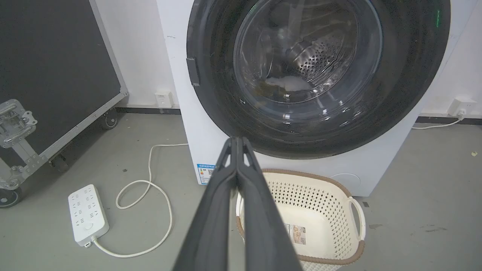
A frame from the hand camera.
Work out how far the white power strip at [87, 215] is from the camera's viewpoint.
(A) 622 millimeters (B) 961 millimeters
A
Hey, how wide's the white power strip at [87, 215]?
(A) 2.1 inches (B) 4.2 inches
B
